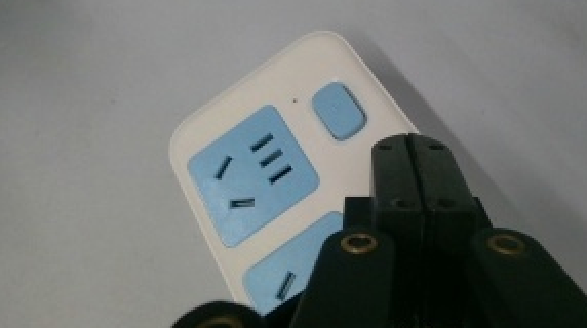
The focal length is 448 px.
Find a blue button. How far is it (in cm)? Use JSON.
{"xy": [339, 109], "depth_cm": 13.6}
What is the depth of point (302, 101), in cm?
14.1
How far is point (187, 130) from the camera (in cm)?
14.8
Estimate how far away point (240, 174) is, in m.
0.137
